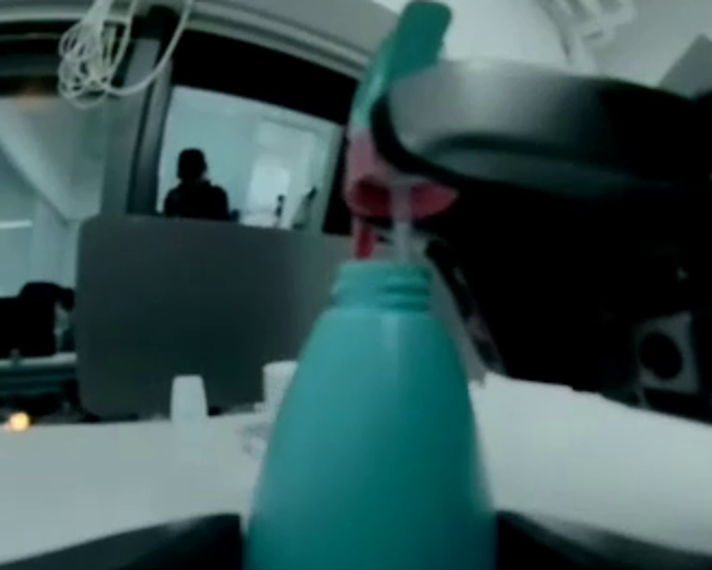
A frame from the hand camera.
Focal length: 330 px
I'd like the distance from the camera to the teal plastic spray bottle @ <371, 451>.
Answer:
around 58 mm
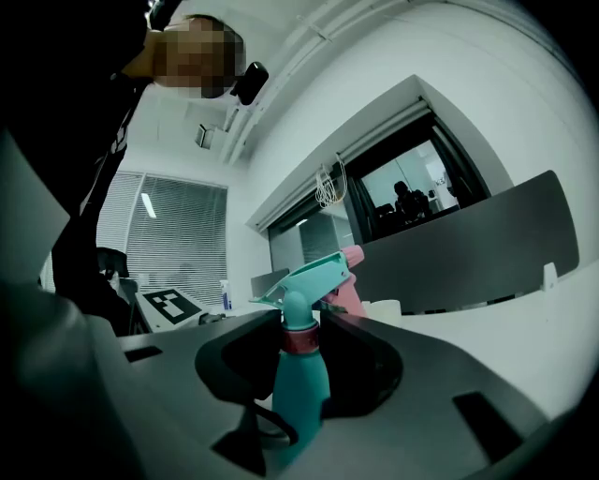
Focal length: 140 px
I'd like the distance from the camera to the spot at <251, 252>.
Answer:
around 1827 mm
